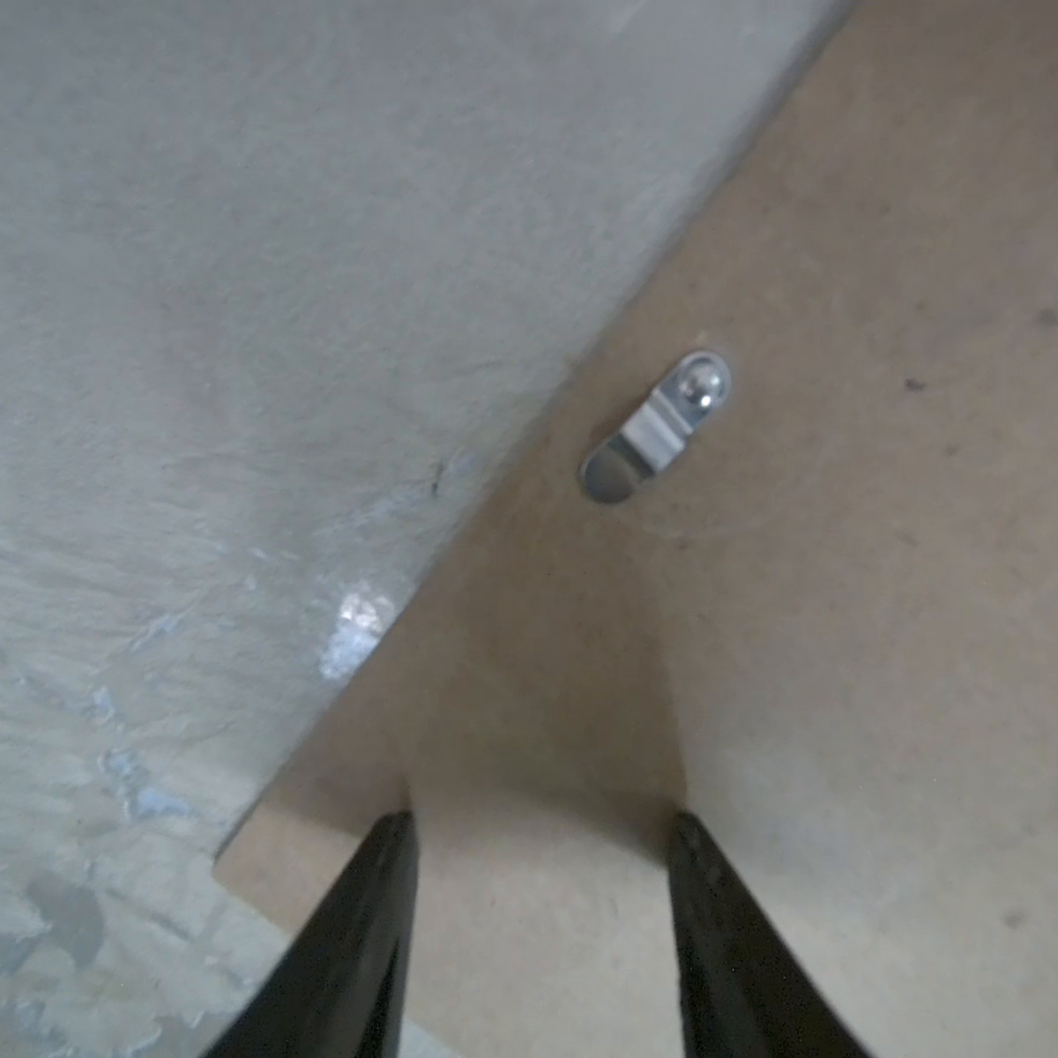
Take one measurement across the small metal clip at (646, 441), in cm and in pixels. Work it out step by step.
Physical span ≈ 2.4 cm
Edge pixels: (592, 498), (724, 361)
Span in pixels = √((724 − 592)² + (498 − 361)²) = 190 px
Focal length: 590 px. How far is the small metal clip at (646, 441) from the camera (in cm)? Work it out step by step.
Distance from the camera = focal length × physical span ÷ span in pixels = 590 × 2.4 ÷ 190 = 7.5 cm
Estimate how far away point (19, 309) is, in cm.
8.4
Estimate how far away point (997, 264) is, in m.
0.072
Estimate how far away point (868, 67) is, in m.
0.069
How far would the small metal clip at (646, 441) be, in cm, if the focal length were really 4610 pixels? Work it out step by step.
Distance from the camera = focal length × physical span ÷ span in pixels = 4610 × 2.4 ÷ 190 = 58.2 cm
